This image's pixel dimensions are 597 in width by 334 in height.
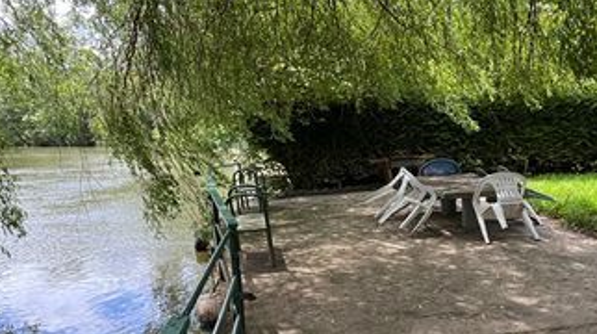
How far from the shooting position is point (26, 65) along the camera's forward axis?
4.60 meters

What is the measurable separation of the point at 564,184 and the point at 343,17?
675cm

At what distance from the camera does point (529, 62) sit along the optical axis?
426cm

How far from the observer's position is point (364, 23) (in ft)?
17.6

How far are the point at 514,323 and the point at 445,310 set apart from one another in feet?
1.68

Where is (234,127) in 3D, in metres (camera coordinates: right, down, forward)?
(-0.67, -0.46, 7.00)

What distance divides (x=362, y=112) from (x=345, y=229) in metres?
4.53

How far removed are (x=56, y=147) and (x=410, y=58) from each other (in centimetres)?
332

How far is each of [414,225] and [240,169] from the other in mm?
3611

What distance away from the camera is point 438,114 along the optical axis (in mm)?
11408

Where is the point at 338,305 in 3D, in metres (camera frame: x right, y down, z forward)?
(0.33, 1.02, 4.06)

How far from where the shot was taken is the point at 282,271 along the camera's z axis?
5172mm

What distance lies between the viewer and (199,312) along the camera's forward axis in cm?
427

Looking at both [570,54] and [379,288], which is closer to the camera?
[570,54]

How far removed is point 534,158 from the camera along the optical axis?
11.8 metres

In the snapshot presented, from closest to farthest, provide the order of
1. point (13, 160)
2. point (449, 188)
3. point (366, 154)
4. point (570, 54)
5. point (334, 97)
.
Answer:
point (570, 54), point (13, 160), point (449, 188), point (334, 97), point (366, 154)

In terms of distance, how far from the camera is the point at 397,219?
719 cm

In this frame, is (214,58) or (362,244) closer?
(214,58)

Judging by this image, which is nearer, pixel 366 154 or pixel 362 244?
pixel 362 244

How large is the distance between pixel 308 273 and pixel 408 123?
7.01m

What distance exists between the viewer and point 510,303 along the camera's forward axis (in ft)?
12.4

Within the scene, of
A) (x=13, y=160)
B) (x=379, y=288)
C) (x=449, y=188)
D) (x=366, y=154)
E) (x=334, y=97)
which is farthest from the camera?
(x=366, y=154)

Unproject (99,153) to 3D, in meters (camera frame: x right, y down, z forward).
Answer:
(-1.68, -0.10, 5.46)
